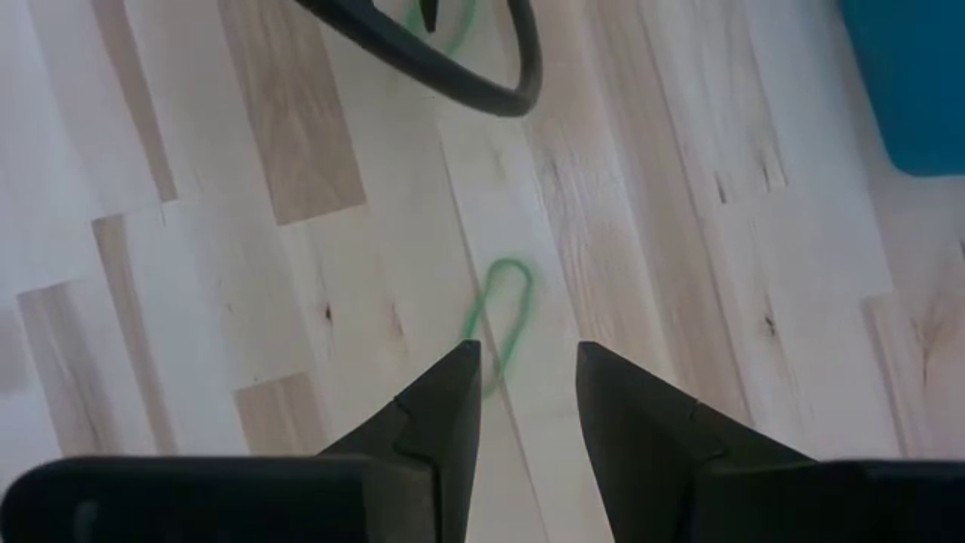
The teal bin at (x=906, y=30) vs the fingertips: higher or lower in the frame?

higher

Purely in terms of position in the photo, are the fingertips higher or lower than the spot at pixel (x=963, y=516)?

higher

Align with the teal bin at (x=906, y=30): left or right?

right

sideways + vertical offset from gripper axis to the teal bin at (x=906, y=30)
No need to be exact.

right: 187 mm and up: 83 mm

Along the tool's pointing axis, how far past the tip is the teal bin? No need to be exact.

about 157 mm

